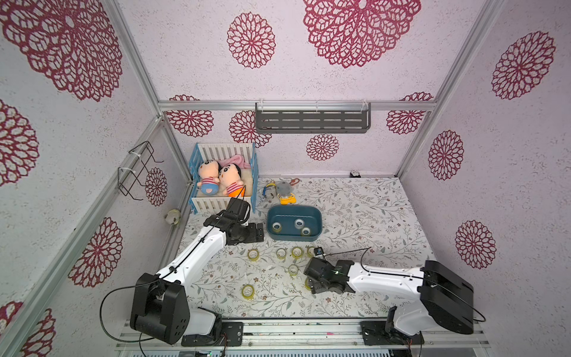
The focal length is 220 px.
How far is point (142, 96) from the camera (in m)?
0.88
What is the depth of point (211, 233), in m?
0.56
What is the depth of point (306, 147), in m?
1.15
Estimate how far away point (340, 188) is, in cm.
120.0
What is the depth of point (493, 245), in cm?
72.5
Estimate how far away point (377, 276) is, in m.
0.53
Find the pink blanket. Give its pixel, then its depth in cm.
(239, 159), 112.6 cm
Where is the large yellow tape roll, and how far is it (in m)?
(253, 255), 0.947 m
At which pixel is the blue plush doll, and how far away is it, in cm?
(209, 170), 107.4 cm
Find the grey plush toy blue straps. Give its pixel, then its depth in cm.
(269, 190), 111.2 cm
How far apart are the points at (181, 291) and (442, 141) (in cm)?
111.0
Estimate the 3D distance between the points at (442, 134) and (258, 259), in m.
0.95
